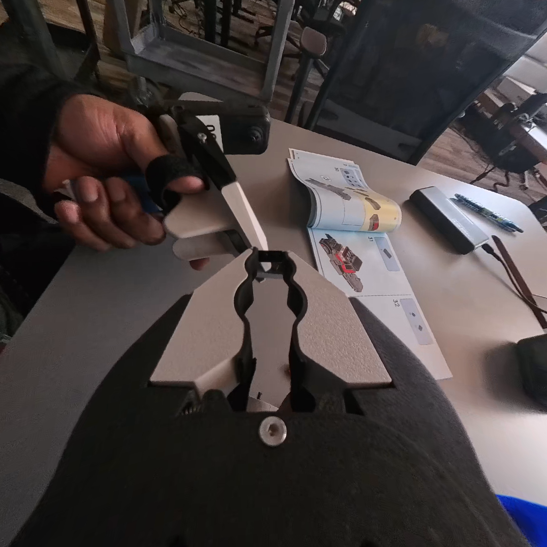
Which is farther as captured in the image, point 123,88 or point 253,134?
point 123,88

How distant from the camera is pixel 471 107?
105.8 cm

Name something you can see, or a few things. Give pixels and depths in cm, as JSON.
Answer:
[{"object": "dark power bank", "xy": [448, 223], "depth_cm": 36.2}, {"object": "grey table", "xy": [89, 296], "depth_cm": 19.3}, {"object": "open instruction booklet", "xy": [364, 236], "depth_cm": 31.9}, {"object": "pen", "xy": [488, 216], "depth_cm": 44.0}]

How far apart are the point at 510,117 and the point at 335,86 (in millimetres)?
721

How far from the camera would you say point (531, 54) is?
0.748m

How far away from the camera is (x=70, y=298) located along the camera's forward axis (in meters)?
0.189

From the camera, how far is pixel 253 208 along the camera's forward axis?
296 millimetres

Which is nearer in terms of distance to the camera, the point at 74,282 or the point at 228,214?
the point at 228,214

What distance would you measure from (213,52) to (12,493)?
2.492 m

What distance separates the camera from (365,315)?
87 millimetres

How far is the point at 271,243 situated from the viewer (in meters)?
0.274

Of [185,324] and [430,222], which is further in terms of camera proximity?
[430,222]

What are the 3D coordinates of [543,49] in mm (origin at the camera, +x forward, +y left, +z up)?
(735, -865, 716)

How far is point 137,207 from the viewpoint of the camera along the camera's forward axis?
174 millimetres

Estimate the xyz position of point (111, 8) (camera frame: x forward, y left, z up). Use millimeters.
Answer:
(1671, 1177, 1930)

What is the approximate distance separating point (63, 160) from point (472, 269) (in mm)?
497

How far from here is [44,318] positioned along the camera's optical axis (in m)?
0.177

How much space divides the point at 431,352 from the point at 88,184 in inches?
13.81
